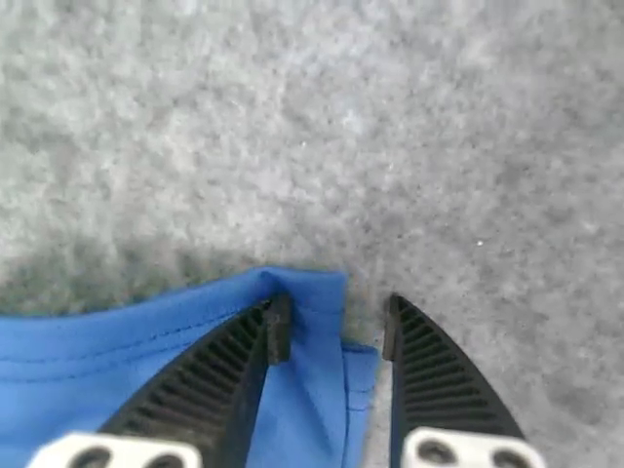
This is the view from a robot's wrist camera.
**Please identify which of point column 402, row 263 and point column 156, row 444 is nearest the camera.**
It's point column 156, row 444.

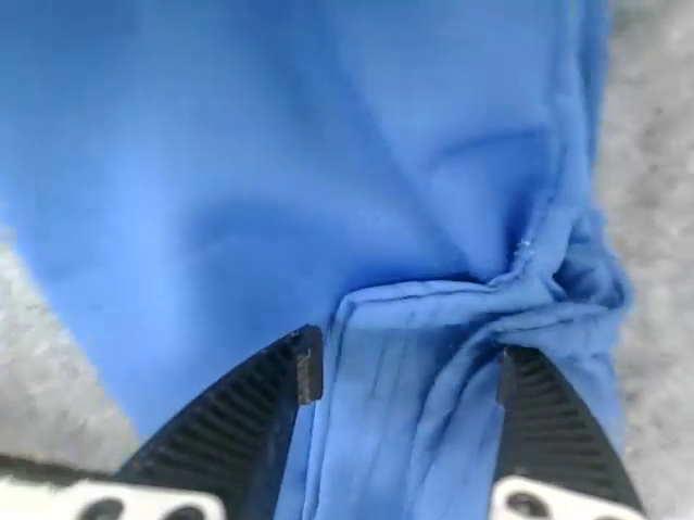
**Please identify which of point column 365, row 200 and point column 210, row 365 is nearest the camera.**
It's point column 365, row 200.

